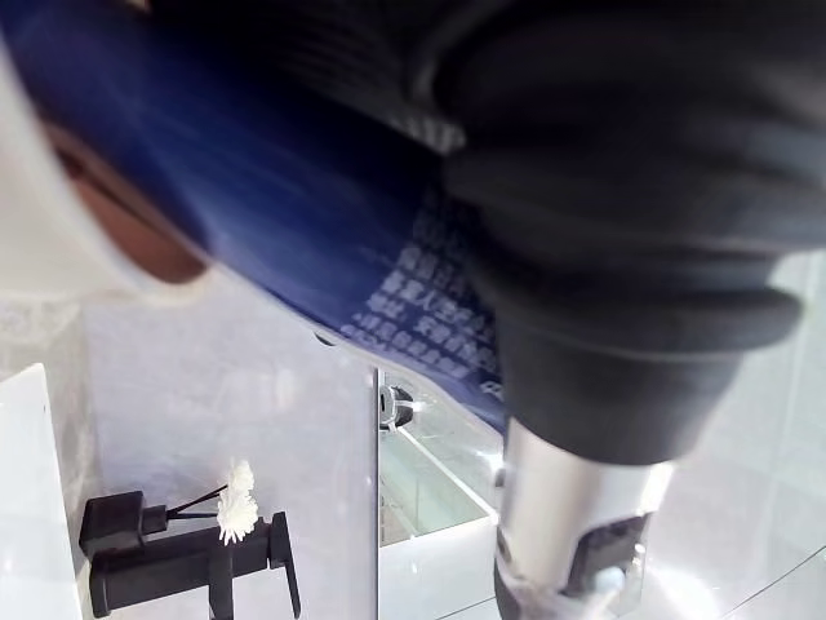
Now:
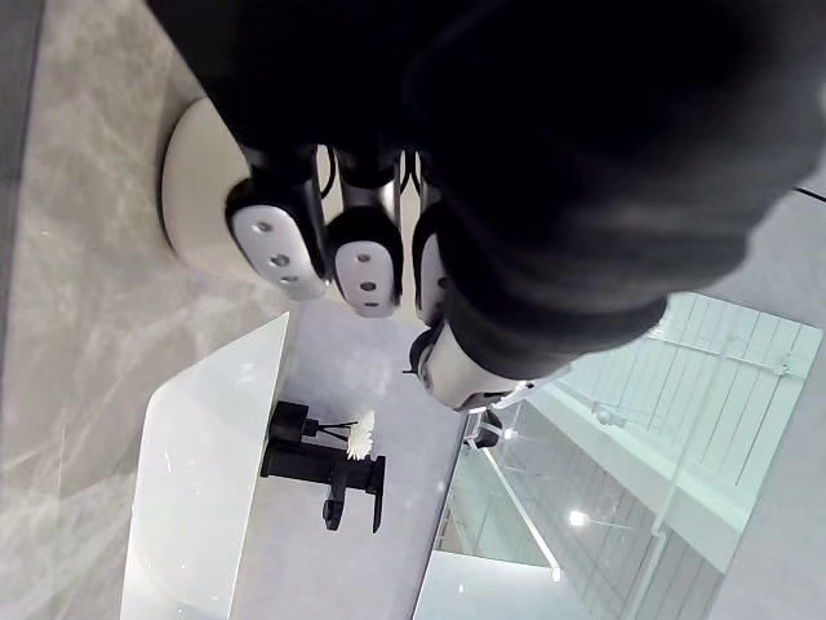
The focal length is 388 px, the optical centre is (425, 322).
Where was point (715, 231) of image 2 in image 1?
on the gripper
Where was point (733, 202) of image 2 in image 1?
on the gripper
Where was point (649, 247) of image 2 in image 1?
on the gripper
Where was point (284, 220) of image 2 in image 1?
out of view
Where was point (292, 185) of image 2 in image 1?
moved
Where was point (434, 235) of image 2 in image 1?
moved
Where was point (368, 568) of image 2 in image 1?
out of view
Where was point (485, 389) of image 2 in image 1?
on the gripper
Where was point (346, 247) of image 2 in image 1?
moved
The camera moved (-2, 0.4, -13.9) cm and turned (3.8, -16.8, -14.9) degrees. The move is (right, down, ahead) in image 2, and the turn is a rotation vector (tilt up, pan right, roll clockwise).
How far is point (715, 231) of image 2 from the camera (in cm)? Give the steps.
In image 1: it moves with the camera, so can't triangulate
Depth: about 5.0 cm
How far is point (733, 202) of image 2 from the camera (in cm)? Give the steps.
In image 1: it moves with the camera, so can't triangulate
Depth: about 4.6 cm
